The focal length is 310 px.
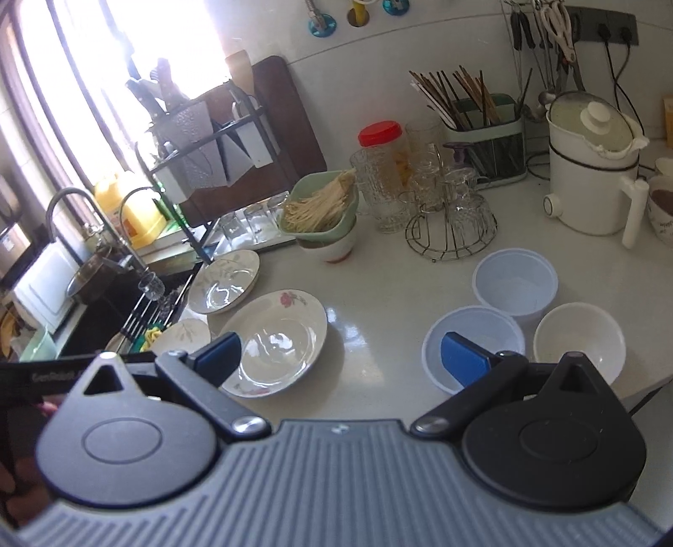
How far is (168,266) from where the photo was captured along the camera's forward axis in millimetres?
887

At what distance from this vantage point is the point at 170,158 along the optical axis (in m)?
0.565

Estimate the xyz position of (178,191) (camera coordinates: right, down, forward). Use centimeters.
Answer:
(-36.5, -15.0, 62.0)

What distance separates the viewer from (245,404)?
1.368ft

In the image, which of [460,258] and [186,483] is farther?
[460,258]

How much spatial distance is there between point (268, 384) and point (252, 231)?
44.3cm

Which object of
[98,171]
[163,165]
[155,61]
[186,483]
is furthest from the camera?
[98,171]

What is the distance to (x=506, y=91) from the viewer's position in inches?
22.00

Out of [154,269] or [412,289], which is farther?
[154,269]

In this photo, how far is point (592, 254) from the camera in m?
0.387

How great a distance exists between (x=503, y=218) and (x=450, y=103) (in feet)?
0.795

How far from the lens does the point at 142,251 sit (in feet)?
3.332

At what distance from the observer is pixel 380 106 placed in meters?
0.628

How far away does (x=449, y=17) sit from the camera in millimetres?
473

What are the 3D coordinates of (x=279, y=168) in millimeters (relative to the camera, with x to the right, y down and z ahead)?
(-120, -174, 576)

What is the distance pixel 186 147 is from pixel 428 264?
52.9 centimetres

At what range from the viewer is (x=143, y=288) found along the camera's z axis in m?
0.800

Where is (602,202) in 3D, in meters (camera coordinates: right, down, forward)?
(0.418, -0.090, 0.358)

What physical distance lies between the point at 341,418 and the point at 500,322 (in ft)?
0.759

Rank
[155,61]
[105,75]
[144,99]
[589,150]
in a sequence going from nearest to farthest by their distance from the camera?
[589,150] → [155,61] → [144,99] → [105,75]

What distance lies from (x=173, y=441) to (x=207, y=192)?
2.514 ft

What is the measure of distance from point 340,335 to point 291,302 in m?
0.115
